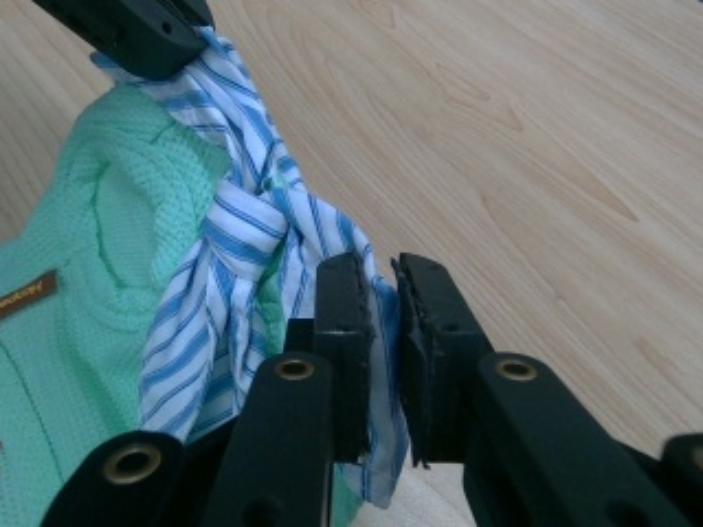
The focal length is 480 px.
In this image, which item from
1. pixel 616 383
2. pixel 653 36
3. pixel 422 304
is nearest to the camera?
pixel 422 304

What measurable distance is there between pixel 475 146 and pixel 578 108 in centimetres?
6.8

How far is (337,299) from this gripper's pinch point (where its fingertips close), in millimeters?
34

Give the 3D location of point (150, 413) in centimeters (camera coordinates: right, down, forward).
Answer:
(-3.9, 2.9, 9.0)

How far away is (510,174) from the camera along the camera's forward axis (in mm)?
236

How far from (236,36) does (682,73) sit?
260 millimetres

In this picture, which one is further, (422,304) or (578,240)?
(578,240)

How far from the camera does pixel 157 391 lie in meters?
0.092

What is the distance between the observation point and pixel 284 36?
269mm

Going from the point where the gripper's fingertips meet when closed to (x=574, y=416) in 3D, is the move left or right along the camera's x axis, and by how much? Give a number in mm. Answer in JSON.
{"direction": "right", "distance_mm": 22}

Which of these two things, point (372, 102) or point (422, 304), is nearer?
point (422, 304)

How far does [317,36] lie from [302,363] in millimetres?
249

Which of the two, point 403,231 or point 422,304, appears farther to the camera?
point 403,231

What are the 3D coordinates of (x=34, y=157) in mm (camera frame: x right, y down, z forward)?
(-148, -50, 216)

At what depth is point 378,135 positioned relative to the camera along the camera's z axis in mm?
241

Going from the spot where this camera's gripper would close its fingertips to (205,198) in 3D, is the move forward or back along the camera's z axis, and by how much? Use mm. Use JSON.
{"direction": "forward", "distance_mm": 24}

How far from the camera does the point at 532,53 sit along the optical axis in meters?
0.280

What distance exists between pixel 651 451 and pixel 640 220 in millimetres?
107

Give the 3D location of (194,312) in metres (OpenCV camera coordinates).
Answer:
(-0.033, 0.010, 0.099)

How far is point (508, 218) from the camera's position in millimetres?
224

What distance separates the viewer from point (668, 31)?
0.301m

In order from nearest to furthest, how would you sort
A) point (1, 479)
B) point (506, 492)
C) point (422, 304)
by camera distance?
1. point (506, 492)
2. point (422, 304)
3. point (1, 479)

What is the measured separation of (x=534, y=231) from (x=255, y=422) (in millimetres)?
193

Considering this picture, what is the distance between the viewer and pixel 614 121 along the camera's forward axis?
0.260m

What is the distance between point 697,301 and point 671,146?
0.092 meters

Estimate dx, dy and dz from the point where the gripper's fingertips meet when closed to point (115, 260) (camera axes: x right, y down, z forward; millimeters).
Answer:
(-73, -7, 22)

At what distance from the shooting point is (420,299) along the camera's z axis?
0.082 meters
